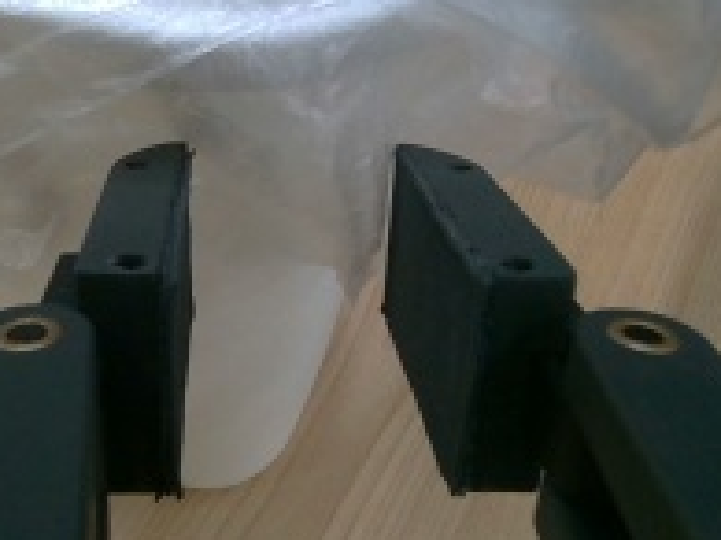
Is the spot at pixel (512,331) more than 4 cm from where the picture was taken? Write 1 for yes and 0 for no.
1
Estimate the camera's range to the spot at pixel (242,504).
approximately 0.213 m
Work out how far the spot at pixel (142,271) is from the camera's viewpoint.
approximately 0.072 m
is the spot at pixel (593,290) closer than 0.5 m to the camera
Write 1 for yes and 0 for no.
1
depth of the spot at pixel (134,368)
approximately 0.074 m
